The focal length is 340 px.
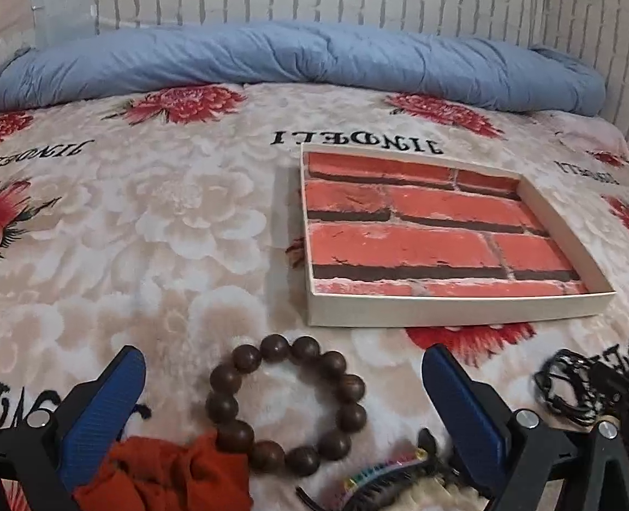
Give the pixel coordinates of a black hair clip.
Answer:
(386,480)

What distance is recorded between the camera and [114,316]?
8.46 inches

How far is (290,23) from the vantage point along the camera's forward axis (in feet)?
2.537

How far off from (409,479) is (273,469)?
0.072 m

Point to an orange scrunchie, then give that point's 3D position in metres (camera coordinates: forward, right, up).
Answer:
(167, 496), at (0.111, -0.062, -0.108)

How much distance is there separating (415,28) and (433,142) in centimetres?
84.1

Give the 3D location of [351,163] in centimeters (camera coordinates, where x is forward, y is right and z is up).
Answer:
(40.1, 4.7, 11.2)

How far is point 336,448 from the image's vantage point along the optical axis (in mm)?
161

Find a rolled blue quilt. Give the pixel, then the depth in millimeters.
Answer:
(282, 59), 702 millimeters

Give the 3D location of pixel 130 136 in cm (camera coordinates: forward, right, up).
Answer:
(46.5, -29.5, 19.6)

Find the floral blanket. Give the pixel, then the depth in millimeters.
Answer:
(118,212), 309 millimeters

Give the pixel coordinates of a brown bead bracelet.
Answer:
(339, 417)

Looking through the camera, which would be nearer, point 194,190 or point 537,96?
point 194,190

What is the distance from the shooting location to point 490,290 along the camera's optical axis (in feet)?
0.914

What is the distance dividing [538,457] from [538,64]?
1.145 meters

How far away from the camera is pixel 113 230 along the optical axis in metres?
0.287

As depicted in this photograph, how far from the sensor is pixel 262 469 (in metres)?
0.150

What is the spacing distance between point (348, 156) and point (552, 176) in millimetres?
427

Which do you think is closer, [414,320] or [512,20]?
[414,320]

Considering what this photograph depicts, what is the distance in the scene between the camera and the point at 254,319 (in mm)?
235

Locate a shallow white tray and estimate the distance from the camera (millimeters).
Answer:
(457,309), 228 millimeters

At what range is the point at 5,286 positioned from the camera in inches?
8.30

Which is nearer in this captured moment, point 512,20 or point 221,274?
point 221,274
